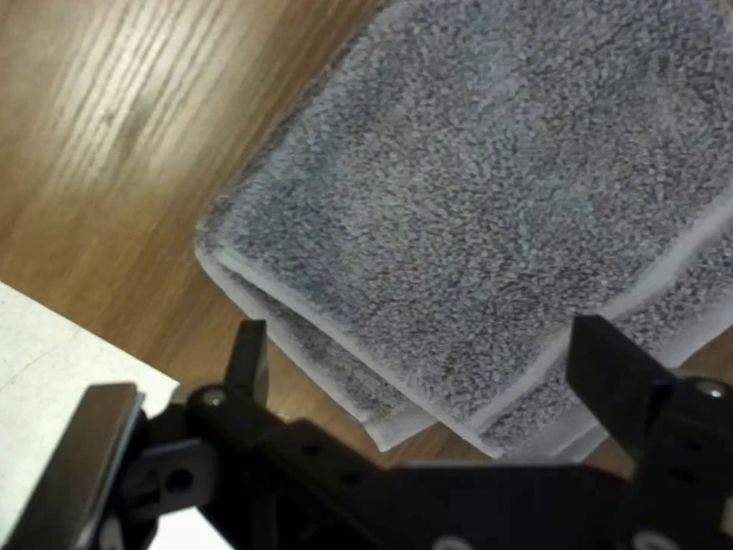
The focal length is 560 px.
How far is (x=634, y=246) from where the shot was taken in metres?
0.22

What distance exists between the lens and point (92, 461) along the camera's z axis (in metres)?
0.09

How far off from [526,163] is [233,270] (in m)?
0.12

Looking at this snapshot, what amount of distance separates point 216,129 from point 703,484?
0.601ft

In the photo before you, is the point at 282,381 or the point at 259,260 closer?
the point at 259,260

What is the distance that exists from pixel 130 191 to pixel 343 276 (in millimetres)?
90

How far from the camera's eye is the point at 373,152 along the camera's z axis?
204 mm

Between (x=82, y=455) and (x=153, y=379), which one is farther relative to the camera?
(x=153, y=379)

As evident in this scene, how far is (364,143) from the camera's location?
20.3cm

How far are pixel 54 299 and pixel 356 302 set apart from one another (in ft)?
0.42

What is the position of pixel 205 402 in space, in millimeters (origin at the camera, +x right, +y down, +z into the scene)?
(-32, 25, 109)

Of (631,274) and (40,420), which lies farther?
(40,420)

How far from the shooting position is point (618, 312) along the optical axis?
0.764ft

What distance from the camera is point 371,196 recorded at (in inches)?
8.28

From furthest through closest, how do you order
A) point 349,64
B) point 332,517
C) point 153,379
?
point 153,379
point 349,64
point 332,517

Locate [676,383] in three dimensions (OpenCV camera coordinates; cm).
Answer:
(6.7, 2.3, 12.7)

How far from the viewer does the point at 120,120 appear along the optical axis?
8.09 inches

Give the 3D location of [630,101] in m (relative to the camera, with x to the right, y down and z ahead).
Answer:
(0.092, -0.061, 0.204)

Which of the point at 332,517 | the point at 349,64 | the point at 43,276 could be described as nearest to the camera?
the point at 332,517

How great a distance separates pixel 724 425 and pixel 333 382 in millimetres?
164

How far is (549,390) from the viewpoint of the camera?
0.805 feet

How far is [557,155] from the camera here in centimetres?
20.9

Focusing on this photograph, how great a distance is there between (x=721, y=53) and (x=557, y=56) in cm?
5.5
